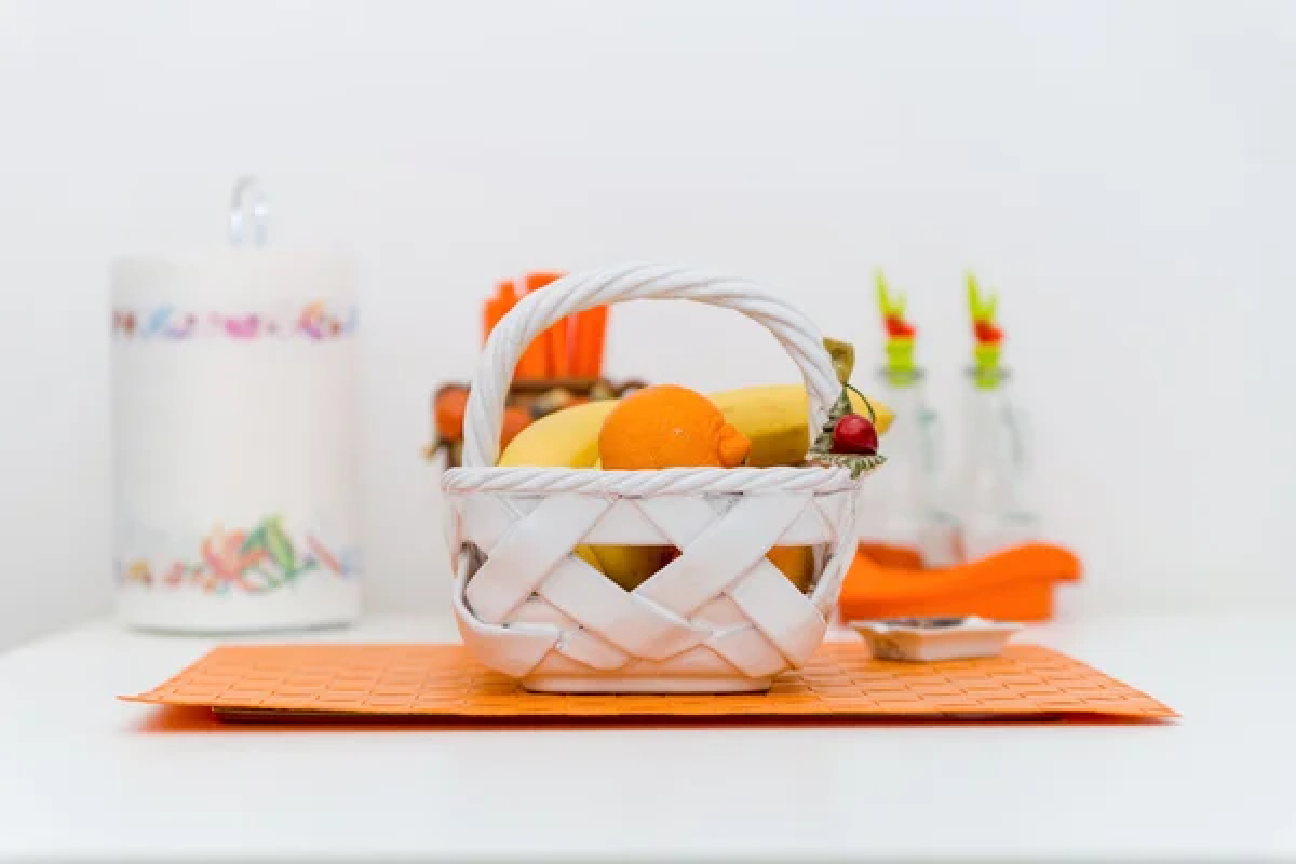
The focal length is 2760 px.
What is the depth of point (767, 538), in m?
1.134
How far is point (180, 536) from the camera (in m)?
1.505
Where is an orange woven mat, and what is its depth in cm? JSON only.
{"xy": [513, 703], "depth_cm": 115.8}
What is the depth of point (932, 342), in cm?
168.9
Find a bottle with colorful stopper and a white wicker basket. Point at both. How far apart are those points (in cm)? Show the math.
Bottle with colorful stopper: pixel (908, 456), depth ≈ 157.5 cm
White wicker basket: pixel (642, 508), depth ≈ 112.7 cm
Offset in the image plane ≈ 15.2 cm
Depth offset = 157.5 − 112.7 = 44.8 cm
Distance = √(offset in the image plane² + depth offset²) = √(15.2² + 44.8²) = 47.3 cm
